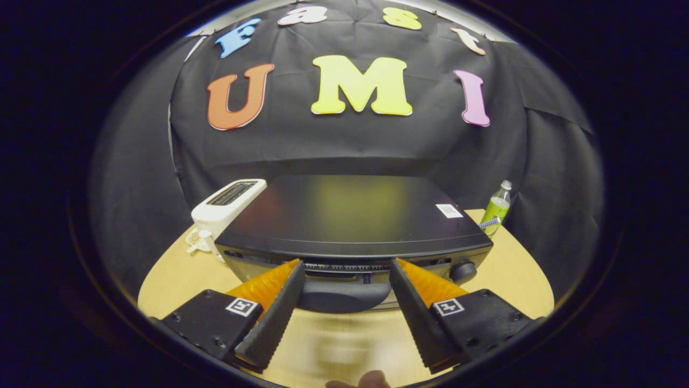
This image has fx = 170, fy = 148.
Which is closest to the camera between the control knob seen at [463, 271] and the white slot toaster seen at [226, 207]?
The control knob, by the look of it.

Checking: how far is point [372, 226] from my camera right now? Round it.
Looks like 18 cm.

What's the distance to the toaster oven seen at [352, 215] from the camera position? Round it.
I'd say 20 cm.

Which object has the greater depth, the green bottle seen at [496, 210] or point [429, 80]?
Point [429, 80], I'd say.

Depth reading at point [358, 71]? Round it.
The depth is 44 cm.

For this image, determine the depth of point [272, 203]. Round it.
Roughly 22 cm from the viewpoint.

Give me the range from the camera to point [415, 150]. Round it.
54 cm from the camera.

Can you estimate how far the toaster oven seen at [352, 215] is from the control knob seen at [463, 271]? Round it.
I'd say 15 cm.

